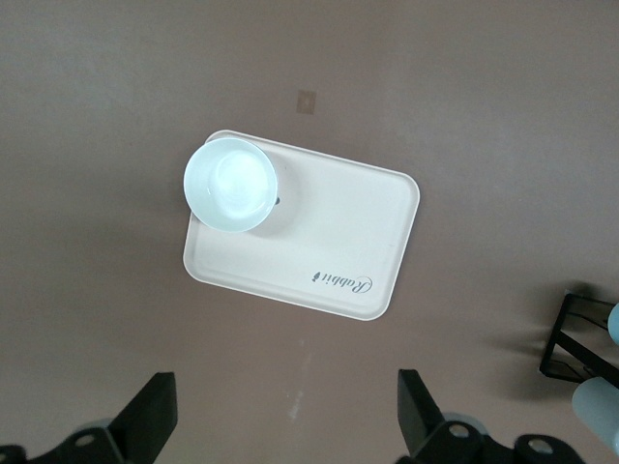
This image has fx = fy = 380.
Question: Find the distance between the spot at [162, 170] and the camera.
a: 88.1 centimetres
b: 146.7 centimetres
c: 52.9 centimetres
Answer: c

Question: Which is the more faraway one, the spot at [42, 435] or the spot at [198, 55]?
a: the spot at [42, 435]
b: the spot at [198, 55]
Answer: a

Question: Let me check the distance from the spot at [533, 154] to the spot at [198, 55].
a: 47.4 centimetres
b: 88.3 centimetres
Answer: a

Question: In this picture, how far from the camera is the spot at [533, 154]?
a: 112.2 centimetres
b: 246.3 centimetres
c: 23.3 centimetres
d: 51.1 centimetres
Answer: d

